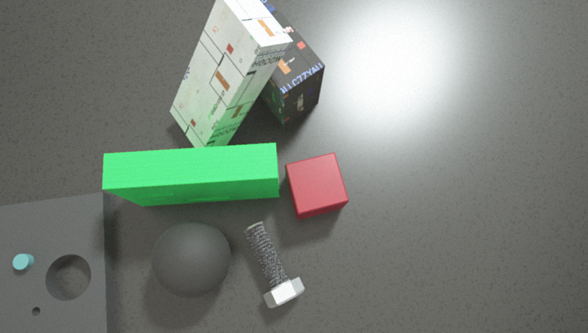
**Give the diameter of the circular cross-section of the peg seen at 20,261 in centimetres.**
1.4

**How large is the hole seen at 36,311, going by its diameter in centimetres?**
0.7

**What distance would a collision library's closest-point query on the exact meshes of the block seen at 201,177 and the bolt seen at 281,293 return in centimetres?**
2.5

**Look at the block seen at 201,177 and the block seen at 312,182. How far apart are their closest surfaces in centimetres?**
0.7

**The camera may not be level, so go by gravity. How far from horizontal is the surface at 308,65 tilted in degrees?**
0

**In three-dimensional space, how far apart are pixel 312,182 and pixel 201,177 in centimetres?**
9.8

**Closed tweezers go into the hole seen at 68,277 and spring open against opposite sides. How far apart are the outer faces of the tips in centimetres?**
4.0

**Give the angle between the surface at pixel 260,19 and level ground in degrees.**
35

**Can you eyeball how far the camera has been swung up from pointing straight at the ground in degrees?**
14

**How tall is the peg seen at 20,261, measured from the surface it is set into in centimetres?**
0.8

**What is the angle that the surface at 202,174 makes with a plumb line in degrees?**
90

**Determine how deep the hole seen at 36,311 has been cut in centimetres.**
0.6

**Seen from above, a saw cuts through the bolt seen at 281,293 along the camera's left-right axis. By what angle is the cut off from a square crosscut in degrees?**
30

